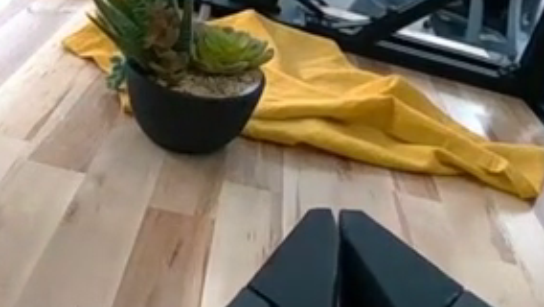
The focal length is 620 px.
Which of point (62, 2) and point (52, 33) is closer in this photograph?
point (52, 33)

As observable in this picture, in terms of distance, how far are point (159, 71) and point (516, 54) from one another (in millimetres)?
547

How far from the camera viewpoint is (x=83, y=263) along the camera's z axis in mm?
339

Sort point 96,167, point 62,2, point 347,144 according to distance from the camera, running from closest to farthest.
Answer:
point 96,167, point 347,144, point 62,2

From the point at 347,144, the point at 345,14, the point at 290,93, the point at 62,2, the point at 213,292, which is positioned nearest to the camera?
the point at 213,292

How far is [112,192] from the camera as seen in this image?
15.69 inches

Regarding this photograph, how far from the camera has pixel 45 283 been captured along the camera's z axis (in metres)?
0.320

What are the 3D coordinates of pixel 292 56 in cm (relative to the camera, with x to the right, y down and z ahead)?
(2.2, -10.6, 67.9)

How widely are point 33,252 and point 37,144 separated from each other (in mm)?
107

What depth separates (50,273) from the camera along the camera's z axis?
0.327 m

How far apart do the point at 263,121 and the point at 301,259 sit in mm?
438

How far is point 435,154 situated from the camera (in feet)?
1.782

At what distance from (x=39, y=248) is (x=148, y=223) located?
0.217ft

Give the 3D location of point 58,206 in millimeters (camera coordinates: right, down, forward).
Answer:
(-127, 31, 374)

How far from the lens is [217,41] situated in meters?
0.450

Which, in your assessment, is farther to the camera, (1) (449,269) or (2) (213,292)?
(1) (449,269)

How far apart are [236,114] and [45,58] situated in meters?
0.197

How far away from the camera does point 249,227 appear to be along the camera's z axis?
16.00 inches

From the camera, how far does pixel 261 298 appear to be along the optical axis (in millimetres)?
73

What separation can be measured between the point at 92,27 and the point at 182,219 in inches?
11.24

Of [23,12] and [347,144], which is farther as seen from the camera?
[23,12]

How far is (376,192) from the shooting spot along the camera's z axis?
19.14 inches

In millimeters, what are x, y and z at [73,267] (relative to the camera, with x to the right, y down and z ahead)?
(-105, 60, 334)
